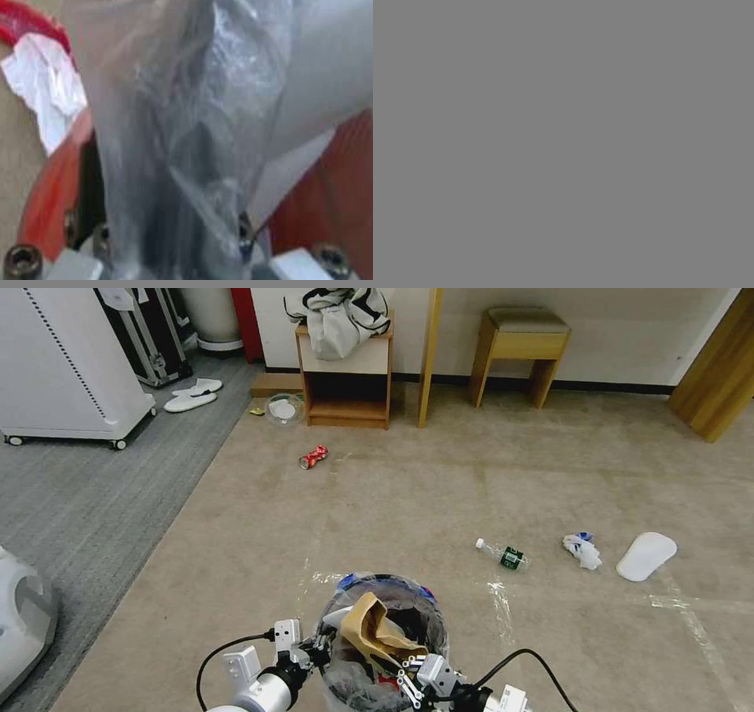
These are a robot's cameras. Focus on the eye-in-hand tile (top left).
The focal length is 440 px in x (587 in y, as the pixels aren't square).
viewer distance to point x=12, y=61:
47 centimetres
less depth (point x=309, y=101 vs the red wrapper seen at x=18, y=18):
point x=309, y=101
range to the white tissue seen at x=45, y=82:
48 centimetres
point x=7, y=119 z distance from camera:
44 centimetres
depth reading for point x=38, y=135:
46 centimetres
